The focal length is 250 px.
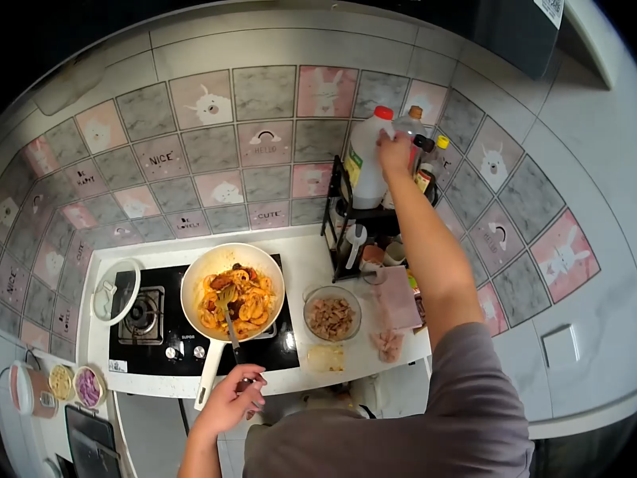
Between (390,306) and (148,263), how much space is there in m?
0.932

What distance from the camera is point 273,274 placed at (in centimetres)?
75.3

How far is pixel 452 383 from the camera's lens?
0.707ft

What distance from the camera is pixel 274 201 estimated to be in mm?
802

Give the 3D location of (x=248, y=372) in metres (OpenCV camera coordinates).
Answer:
(-0.116, 0.226, 0.357)

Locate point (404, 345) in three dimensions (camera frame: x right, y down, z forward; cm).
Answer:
(29.1, 35.3, 72.6)

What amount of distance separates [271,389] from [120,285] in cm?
71.1

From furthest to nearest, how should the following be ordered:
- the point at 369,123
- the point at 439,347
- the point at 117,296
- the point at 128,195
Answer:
the point at 117,296
the point at 128,195
the point at 369,123
the point at 439,347

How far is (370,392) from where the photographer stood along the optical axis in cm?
107.0

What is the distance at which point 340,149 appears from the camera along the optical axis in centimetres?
67.1

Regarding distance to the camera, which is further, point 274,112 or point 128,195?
point 128,195

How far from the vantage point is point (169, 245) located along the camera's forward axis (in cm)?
82.7

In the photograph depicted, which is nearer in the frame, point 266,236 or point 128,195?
point 128,195

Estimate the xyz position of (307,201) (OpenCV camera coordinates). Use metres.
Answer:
(-0.039, -0.129, 0.838)

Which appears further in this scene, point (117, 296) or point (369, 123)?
point (117, 296)

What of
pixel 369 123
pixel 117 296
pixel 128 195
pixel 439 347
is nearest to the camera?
pixel 439 347

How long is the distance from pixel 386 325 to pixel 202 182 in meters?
0.767

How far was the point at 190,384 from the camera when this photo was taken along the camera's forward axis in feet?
1.954

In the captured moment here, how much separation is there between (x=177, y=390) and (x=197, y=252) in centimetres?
51.9

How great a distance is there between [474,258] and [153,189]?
0.964 metres

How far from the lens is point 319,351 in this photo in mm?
717

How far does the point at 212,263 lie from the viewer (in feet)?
2.389

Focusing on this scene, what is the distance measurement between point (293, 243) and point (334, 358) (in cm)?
44.3
